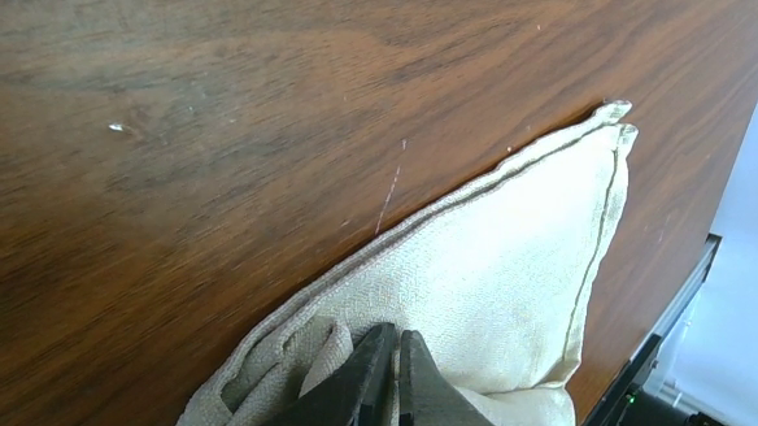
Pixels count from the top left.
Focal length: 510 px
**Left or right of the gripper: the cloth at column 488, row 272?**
right

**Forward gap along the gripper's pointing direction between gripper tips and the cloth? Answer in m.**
0.039 metres

